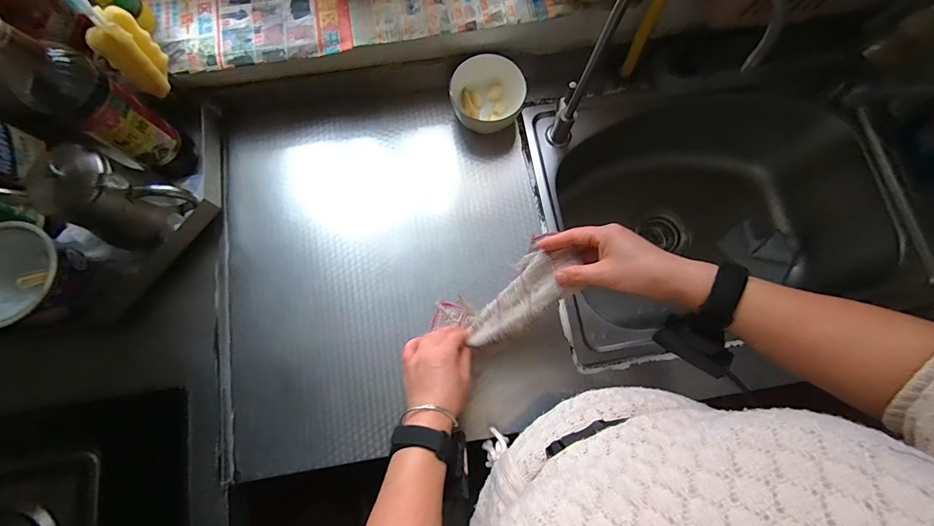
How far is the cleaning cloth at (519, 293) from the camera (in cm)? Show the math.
Edge pixels: (432, 331), (569, 249)
True size ≈ 20.4 cm
Apparent size = √((569 - 432)² + (331 - 249)²) = 160 px
Focal length ≈ 390 px
Distance = focal length × true size / apparent size = 390 × 20.4 / 160 = 49.7 cm
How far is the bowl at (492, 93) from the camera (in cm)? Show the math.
Edge pixels: (487, 53), (487, 134)
True size ≈ 12.7 cm
Apparent size = 134 - 53 = 81 px
Distance = focal length × true size / apparent size = 390 × 12.7 / 81 = 61.1 cm
